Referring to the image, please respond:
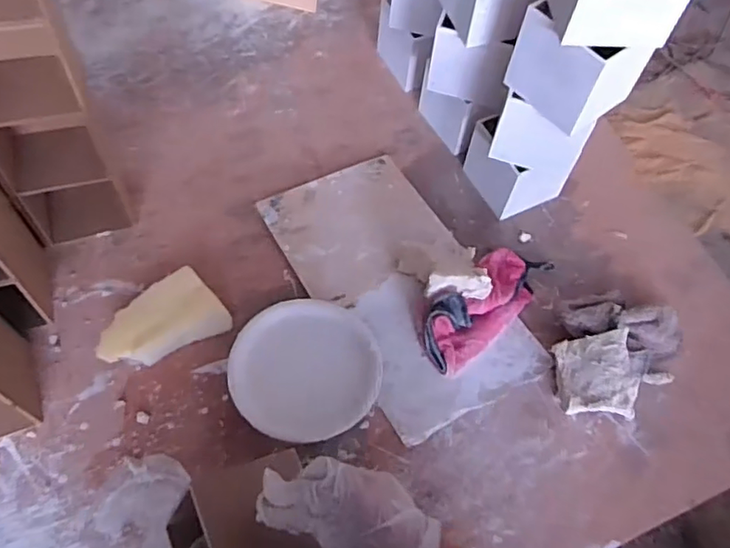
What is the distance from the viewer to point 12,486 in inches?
25.58

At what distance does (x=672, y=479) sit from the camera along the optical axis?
698 mm

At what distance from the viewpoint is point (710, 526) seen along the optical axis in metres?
1.27

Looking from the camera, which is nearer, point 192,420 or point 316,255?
point 192,420

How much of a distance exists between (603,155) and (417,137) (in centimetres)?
30.7

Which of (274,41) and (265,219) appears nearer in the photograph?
(265,219)

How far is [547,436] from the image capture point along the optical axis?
0.71 metres

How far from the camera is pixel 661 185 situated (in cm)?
178.4

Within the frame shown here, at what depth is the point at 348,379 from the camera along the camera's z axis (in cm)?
67.6

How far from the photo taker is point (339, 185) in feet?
2.92

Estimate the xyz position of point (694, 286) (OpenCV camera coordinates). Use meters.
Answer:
(0.465, 0.017, 0.804)

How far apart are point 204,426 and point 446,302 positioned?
331 millimetres

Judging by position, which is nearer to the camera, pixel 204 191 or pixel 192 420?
pixel 192 420

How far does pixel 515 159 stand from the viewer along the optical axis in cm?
79.8

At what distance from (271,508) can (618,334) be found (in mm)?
477

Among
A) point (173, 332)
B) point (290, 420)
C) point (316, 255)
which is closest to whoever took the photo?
point (290, 420)

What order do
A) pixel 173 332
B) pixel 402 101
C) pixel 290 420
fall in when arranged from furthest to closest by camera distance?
pixel 402 101, pixel 173 332, pixel 290 420

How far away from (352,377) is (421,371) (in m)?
0.10

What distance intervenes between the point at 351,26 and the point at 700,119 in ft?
5.33

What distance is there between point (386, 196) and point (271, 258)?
207 mm

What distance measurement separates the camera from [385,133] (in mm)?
980

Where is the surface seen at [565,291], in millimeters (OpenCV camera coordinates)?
(280, 24, 806)

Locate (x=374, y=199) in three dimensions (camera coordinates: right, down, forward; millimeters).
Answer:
(15, -112, 883)
